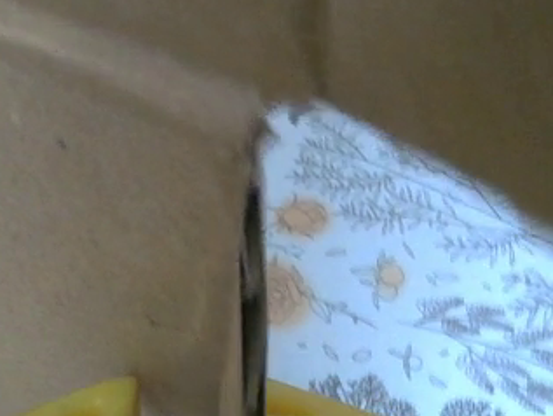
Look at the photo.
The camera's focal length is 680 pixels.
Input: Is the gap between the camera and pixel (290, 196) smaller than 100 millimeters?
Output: no
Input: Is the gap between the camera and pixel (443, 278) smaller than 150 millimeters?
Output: no
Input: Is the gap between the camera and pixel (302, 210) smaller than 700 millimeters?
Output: yes
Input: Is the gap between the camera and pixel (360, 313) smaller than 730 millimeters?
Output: yes
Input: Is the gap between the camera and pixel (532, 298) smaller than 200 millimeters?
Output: no
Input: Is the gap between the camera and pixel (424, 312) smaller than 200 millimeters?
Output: no
